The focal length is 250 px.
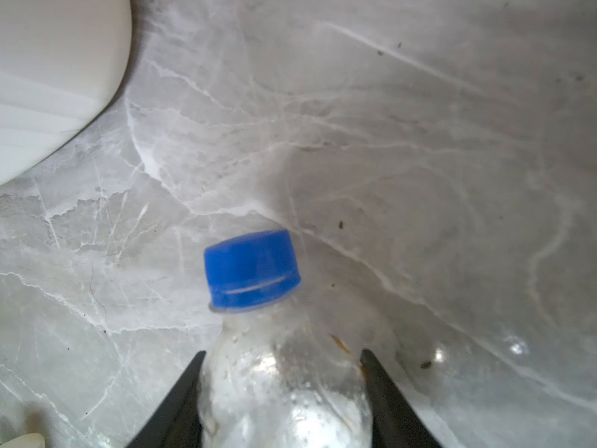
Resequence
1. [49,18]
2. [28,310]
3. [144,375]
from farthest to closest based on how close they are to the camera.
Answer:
1. [28,310]
2. [144,375]
3. [49,18]

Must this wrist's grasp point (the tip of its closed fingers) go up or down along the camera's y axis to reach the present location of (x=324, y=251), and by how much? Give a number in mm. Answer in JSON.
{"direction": "up", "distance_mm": 39}

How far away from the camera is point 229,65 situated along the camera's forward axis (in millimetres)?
115

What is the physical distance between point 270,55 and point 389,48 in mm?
48

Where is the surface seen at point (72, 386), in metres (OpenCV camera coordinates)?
(-0.164, 0.110, 0.169)

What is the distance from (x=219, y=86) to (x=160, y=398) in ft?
0.56

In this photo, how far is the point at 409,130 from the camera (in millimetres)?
99

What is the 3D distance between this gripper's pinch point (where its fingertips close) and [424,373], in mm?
59

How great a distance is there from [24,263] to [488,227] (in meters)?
0.28

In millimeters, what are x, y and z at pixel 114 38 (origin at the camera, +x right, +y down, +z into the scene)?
(-85, -80, 109)

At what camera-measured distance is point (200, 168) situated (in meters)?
0.12

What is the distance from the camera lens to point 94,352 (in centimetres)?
15.9

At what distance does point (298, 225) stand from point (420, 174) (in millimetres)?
52

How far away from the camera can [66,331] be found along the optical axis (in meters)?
0.17

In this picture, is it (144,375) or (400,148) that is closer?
(400,148)

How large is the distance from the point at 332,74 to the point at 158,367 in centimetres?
17.4

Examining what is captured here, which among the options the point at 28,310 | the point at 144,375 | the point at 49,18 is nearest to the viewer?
the point at 49,18

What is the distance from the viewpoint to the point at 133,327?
14.7cm

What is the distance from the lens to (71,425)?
0.17 m

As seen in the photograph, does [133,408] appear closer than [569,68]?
No

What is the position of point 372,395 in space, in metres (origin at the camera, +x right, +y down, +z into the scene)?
(0.021, 0.046, 0.075)

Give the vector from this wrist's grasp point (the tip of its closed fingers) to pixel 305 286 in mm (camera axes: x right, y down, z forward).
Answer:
(10, -24, 20)

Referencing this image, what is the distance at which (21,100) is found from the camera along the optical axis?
0.302 ft

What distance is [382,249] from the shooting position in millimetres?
105

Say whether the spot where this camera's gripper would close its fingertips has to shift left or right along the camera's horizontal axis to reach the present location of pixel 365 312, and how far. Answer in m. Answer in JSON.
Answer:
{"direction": "right", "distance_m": 0.035}

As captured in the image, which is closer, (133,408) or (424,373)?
(424,373)
